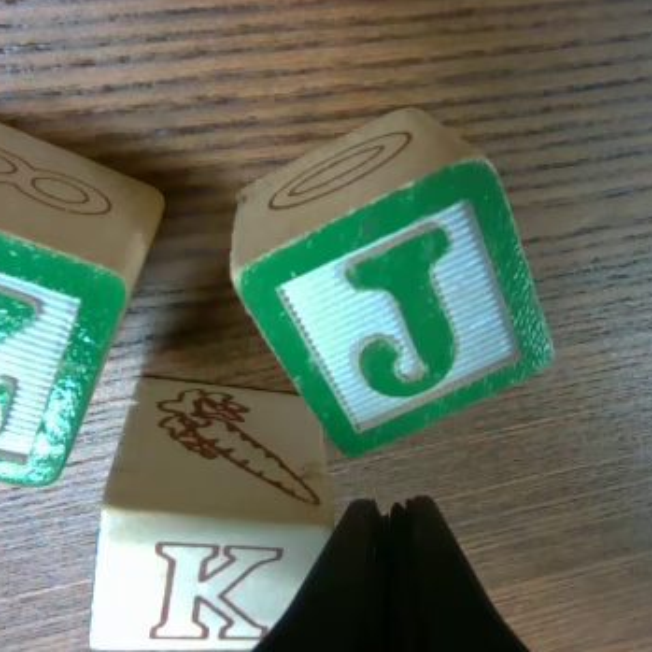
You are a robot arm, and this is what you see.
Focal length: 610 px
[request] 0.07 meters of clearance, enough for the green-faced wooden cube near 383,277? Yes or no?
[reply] yes
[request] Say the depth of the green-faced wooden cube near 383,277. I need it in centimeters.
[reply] Roughly 6.7 centimeters from the viewpoint.
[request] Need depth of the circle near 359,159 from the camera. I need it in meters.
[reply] I'd say 0.076 meters.
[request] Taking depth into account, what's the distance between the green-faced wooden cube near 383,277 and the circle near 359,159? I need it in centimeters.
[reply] Estimated: 1.8 centimeters.
